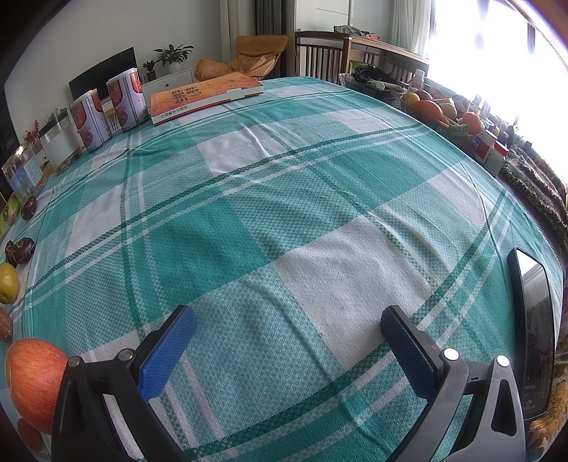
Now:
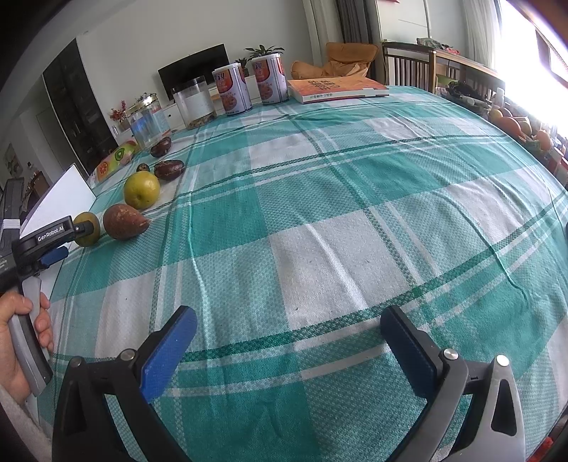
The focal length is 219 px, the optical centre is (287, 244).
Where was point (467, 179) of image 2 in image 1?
[326, 229]
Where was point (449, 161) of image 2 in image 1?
[304, 195]
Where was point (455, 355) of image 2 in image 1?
on the gripper
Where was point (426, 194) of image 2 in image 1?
[229, 288]
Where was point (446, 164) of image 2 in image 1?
[294, 203]
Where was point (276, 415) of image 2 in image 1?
out of view
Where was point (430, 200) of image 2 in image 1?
[232, 302]
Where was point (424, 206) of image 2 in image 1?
[218, 317]
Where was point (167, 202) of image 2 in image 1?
[22, 296]
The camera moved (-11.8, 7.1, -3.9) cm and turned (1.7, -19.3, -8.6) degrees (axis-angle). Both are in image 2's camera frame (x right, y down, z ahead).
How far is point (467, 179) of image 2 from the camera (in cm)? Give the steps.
Same point in image 1: (326, 229)
Lens distortion: too large to triangulate
Estimated depth: about 16.6 cm
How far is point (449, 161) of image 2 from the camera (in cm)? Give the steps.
Same point in image 1: (304, 195)
Lens distortion: too large to triangulate
Estimated depth: about 18.8 cm
